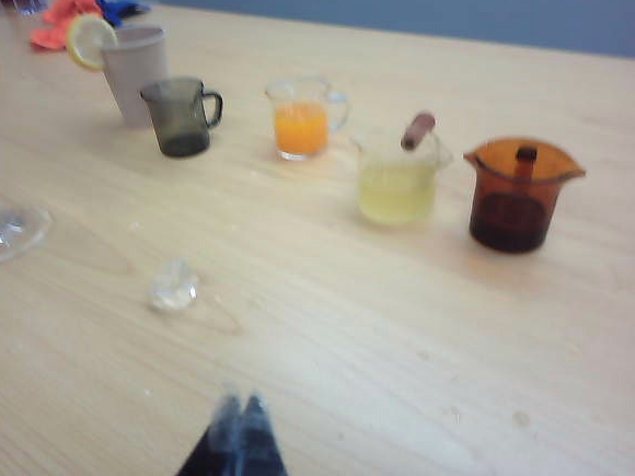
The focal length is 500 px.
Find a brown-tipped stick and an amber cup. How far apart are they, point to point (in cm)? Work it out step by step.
Brown-tipped stick: at (416, 131), depth ≈ 39.7 cm
Amber cup: at (515, 195), depth ≈ 31.2 cm
Difference in the image plane ≈ 6.7 cm
Depth difference = 39.7 − 31.2 = 8.5 cm
Distance = √(difference in the image plane² + depth difference²) = √(6.7² + 8.5²) = 10.8 cm
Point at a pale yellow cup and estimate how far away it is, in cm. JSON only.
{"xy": [394, 180], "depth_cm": 36.1}
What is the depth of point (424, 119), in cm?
41.2
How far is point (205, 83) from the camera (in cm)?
63.3
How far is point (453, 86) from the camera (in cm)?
57.2
